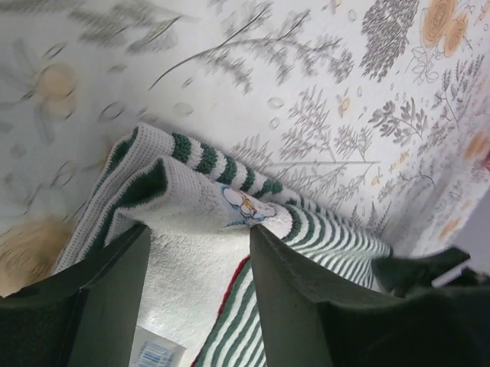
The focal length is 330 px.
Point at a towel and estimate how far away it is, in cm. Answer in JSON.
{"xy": [174, 186], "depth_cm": 12.5}
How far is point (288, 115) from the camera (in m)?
0.181
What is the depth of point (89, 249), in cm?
12.9
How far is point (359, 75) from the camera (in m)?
0.202
